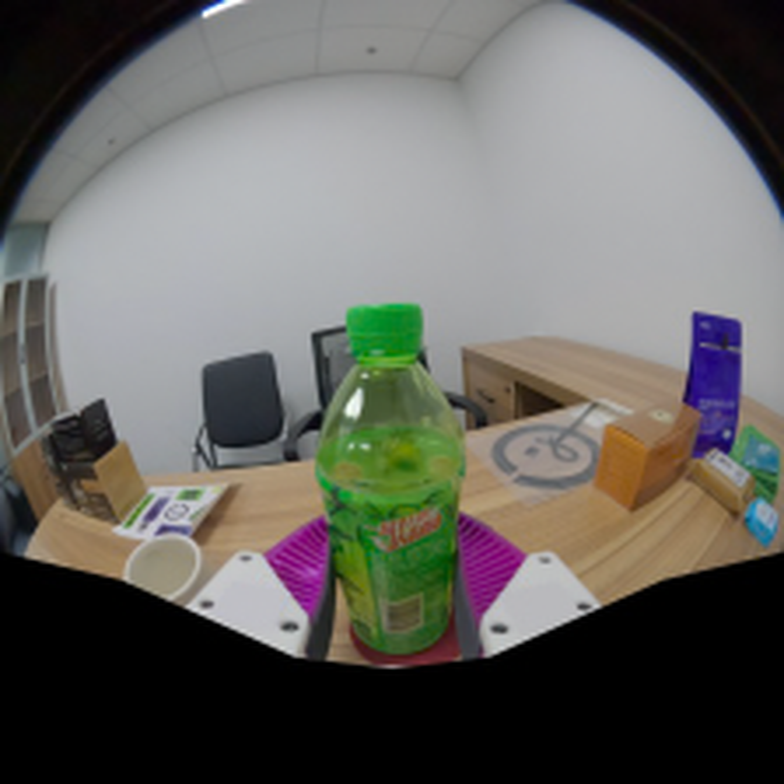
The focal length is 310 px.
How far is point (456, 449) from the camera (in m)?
0.10
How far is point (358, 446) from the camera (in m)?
0.09
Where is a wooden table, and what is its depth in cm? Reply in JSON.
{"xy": [596, 544], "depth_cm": 19.6}
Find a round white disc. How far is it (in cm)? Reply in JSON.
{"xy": [544, 449], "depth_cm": 37.4}
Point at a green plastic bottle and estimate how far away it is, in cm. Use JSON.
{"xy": [390, 491], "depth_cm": 9.1}
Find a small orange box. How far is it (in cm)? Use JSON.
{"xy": [642, 456], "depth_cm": 20.2}
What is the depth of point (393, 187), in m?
1.37
